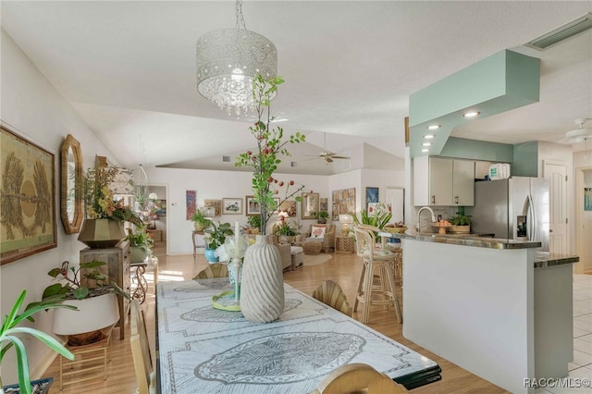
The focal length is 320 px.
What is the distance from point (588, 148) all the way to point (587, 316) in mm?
3759

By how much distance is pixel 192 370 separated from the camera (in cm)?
107

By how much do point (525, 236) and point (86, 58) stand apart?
583cm

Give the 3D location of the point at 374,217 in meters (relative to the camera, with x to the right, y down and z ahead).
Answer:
(1.07, 0.28, 4.32)

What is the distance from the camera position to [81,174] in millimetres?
3609

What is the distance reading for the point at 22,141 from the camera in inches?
84.6

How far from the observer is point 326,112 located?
379 centimetres

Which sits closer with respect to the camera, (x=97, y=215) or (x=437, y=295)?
(x=437, y=295)

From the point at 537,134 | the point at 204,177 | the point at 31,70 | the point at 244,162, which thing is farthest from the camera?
the point at 204,177

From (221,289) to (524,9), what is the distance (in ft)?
8.18

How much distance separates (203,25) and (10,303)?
214 cm

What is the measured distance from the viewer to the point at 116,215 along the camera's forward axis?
3289 millimetres

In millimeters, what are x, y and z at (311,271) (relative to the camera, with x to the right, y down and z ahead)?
(322, 1572, 6684)

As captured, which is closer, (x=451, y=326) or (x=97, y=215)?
(x=451, y=326)

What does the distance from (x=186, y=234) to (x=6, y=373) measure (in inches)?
298

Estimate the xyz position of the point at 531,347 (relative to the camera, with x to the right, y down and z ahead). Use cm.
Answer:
(153, 98, 206)

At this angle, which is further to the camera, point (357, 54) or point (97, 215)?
point (97, 215)

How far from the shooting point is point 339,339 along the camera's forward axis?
131 centimetres

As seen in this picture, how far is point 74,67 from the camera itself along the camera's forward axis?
2.46m

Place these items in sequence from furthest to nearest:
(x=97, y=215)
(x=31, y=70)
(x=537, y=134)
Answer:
(x=537, y=134) > (x=97, y=215) > (x=31, y=70)

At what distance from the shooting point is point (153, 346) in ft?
9.30

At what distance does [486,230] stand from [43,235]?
224 inches

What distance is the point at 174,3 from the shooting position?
67.7 inches
